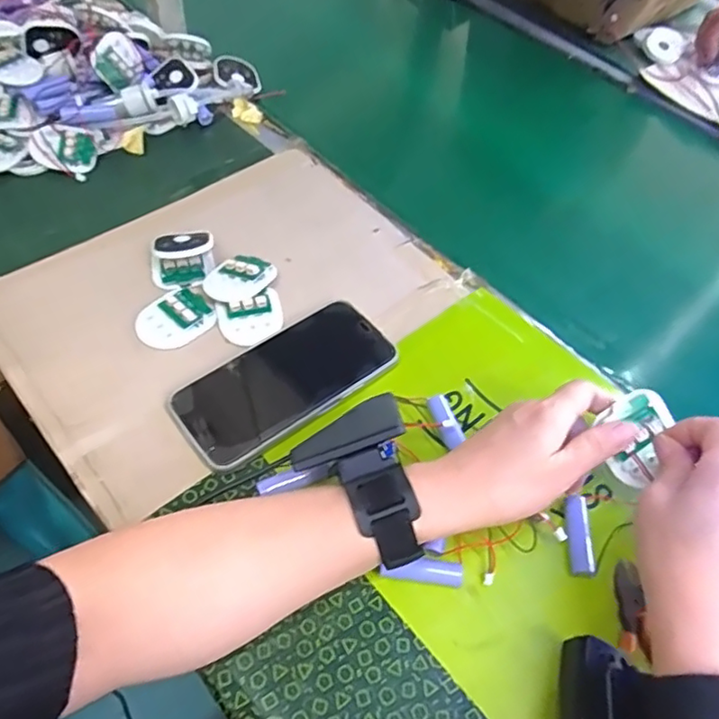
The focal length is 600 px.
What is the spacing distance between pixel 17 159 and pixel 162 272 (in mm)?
214

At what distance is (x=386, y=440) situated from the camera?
356mm

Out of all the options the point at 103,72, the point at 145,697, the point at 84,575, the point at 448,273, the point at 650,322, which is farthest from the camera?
the point at 650,322

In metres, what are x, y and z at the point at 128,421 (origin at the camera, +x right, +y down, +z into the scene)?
(-0.164, 0.044, 0.427)

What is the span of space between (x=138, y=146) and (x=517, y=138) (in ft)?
2.282

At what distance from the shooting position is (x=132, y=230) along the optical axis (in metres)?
0.537

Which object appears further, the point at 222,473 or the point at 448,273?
the point at 448,273

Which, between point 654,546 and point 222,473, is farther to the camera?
point 222,473

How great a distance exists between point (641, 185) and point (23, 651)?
1033 mm

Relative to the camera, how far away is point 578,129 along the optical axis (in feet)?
3.199

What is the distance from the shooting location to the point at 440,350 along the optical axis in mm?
471

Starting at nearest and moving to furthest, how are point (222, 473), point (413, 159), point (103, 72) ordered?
point (222, 473) → point (103, 72) → point (413, 159)

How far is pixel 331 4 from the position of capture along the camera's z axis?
1.016 metres

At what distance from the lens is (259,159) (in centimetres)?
60.7

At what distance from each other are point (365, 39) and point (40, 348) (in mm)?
860

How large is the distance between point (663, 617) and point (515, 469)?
97mm

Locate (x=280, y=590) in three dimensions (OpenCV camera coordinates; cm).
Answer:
(-4.2, 12.3, 32.0)

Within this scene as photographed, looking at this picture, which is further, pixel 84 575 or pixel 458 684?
pixel 458 684

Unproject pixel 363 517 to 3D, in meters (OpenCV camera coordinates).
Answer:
(0.002, 0.084, 0.321)

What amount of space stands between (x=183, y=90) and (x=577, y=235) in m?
0.750

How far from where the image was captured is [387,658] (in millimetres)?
343

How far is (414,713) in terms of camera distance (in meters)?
0.327

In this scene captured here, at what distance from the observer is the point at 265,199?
22.35 inches
